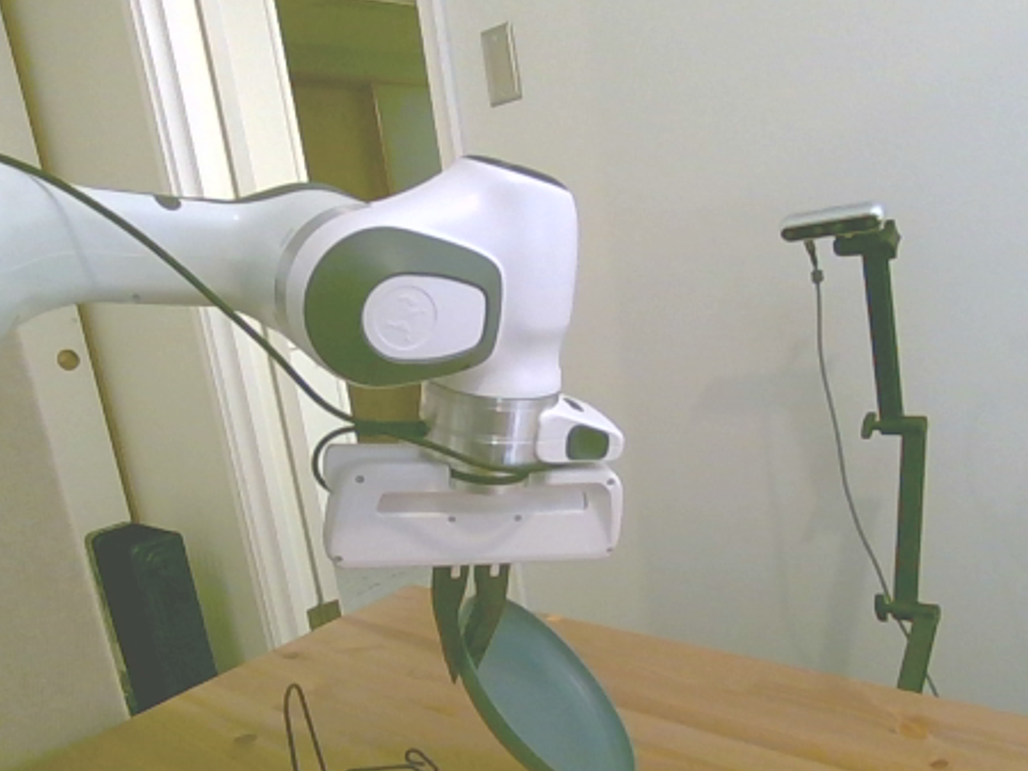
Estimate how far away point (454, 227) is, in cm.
48.4
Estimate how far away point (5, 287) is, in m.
0.407
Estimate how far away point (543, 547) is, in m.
0.610
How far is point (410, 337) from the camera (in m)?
0.473
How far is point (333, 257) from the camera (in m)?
0.451
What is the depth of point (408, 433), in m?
0.563
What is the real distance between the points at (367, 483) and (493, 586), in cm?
12.0
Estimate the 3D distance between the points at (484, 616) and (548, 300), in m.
0.227
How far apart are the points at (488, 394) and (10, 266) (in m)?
0.246
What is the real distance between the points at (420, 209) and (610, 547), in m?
0.264
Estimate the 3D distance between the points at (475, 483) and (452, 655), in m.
0.137
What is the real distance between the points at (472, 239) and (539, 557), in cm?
22.2
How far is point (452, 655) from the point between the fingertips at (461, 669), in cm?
2.5
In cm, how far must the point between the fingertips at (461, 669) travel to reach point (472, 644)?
3.0
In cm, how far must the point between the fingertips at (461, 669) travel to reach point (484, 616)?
5.1
